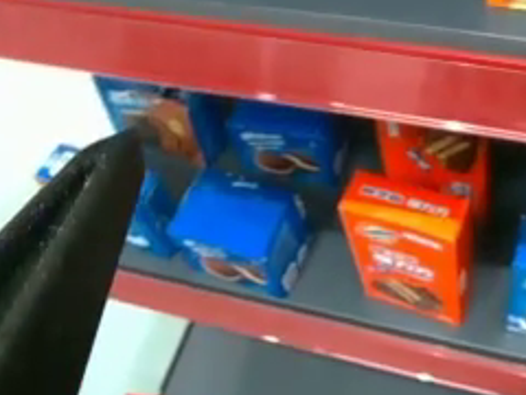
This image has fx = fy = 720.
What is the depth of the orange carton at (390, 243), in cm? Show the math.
True span: about 10.6 cm
Endpoints: (346, 231), (467, 264)
Apparent span = sqrt((467 - 346)^2 + (264 - 231)^2) = 125 px
Distance = focal length * true span / apparent span = 720 * 10.6 / 125 = 61.1 cm
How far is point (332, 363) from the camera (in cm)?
116.3
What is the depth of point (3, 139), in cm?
164.5
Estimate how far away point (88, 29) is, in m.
0.399
